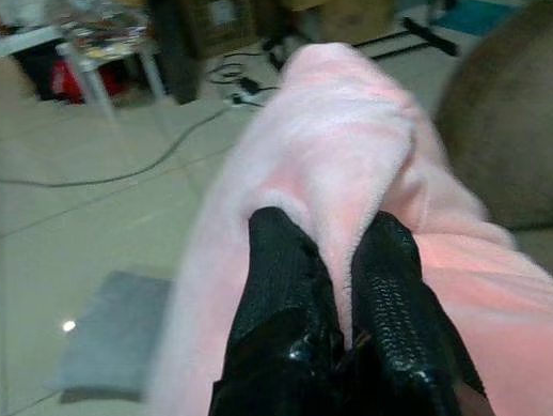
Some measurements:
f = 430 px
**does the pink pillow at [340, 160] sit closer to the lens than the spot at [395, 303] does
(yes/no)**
No.

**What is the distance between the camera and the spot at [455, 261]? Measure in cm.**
11.5 cm.

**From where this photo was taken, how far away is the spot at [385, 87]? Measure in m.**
0.170 m.

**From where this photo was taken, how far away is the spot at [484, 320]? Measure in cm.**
10.0 cm.

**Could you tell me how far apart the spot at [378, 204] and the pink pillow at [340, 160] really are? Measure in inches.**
0.6 in.

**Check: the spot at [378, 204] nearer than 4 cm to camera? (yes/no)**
No.

